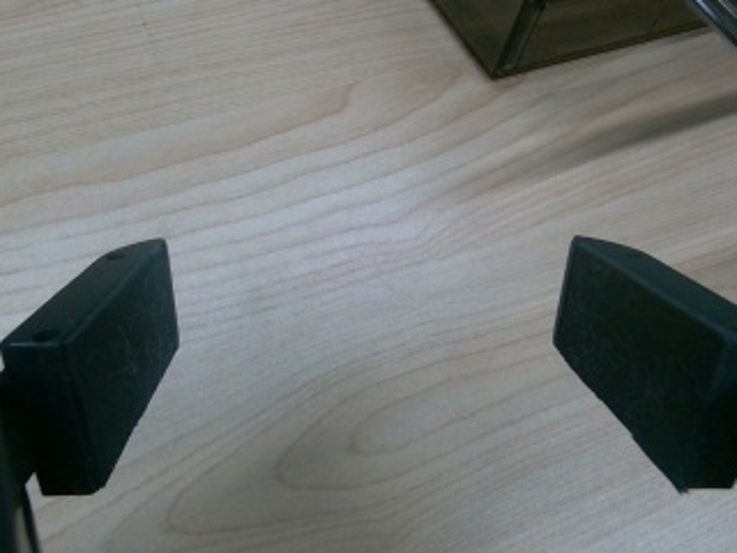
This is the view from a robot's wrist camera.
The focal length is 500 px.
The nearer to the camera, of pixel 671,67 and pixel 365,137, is pixel 365,137.
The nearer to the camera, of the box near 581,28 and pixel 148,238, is pixel 148,238.
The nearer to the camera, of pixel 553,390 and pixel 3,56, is pixel 553,390.
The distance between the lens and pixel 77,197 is 160 millimeters.
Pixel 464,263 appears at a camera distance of 171 millimeters.
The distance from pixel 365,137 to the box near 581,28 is 100 millimeters.
